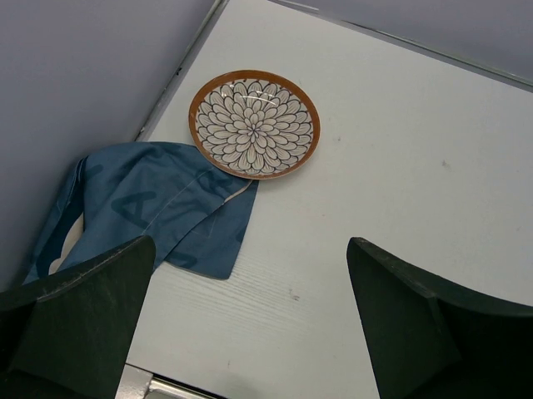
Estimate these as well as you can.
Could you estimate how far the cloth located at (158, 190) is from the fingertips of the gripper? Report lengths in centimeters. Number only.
30.2
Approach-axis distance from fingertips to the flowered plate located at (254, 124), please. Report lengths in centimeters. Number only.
35.7
